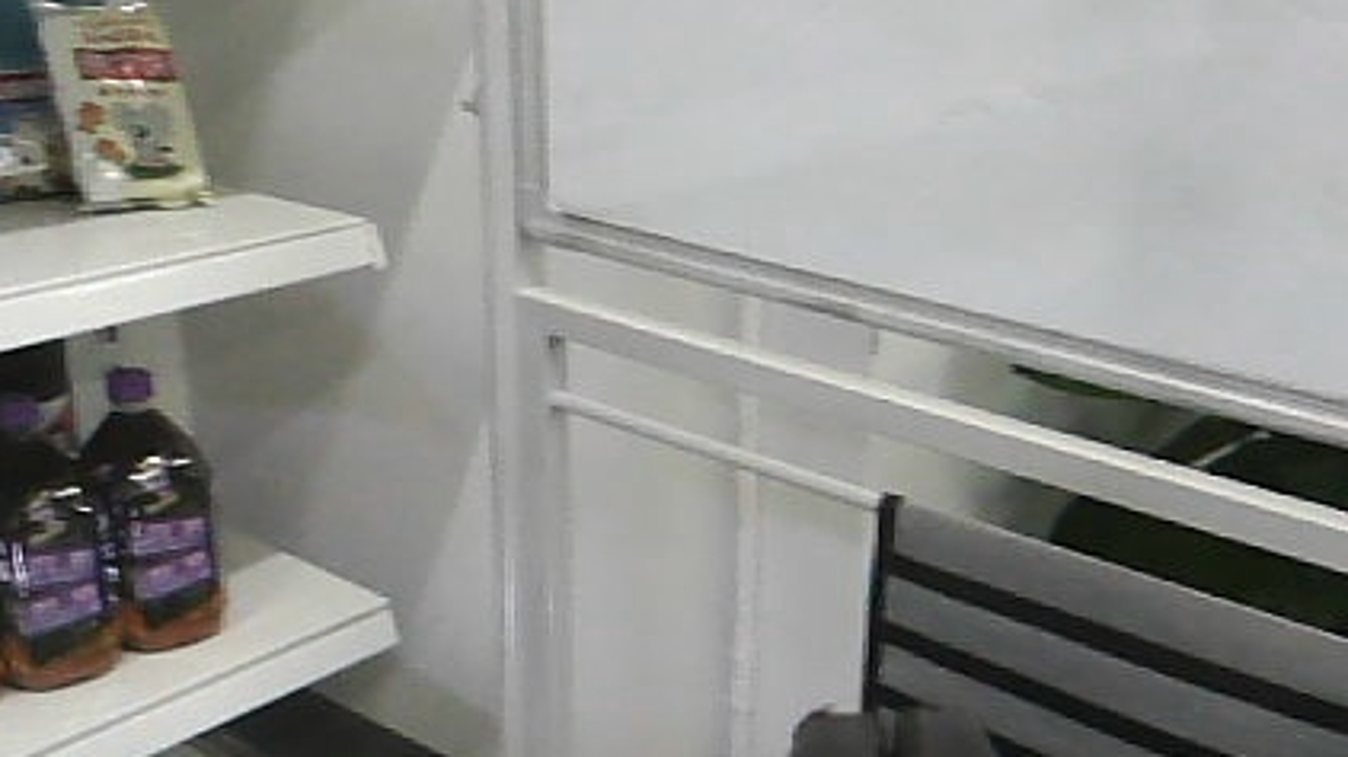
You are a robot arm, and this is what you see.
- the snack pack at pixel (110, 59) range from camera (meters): 1.156
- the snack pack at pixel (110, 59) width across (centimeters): 8.5
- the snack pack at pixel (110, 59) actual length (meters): 0.150
